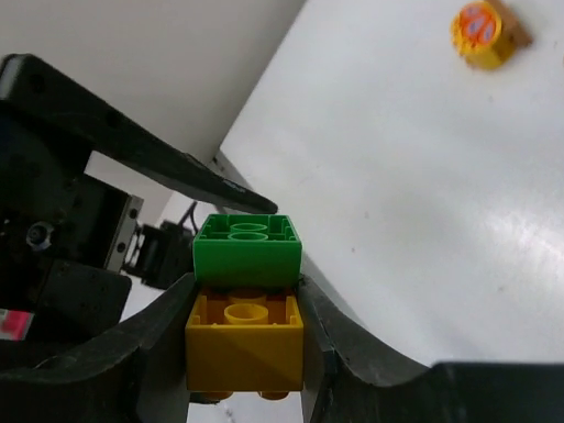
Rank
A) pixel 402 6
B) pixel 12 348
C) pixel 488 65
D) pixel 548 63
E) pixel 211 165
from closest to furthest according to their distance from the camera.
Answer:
pixel 12 348 → pixel 548 63 → pixel 488 65 → pixel 402 6 → pixel 211 165

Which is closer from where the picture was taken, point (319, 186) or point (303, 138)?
point (319, 186)

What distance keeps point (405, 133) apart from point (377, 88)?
0.285 ft

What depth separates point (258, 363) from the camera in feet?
0.341

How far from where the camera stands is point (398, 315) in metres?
0.400

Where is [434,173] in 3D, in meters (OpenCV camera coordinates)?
(0.147, -0.037, 0.424)

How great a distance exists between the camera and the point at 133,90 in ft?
2.434

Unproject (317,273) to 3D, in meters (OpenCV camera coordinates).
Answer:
(0.040, 0.071, 0.499)

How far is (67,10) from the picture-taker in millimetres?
647

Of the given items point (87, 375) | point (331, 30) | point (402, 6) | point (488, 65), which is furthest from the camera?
point (331, 30)

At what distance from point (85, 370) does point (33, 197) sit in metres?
0.143

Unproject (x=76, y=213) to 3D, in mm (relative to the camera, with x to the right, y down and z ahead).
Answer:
(-104, 1, 214)

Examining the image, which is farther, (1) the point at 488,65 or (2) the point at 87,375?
(1) the point at 488,65

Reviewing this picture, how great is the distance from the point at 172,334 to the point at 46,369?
34 millimetres

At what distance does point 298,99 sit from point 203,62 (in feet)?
0.734

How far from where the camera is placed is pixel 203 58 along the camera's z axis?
767mm

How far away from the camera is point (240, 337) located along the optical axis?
10.2 cm

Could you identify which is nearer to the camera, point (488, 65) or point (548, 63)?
point (548, 63)

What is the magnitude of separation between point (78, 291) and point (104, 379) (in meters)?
0.165

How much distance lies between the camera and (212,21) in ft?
2.439

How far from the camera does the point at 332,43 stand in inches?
24.80

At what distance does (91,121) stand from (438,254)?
0.315 metres

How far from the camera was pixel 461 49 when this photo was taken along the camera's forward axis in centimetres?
41.3
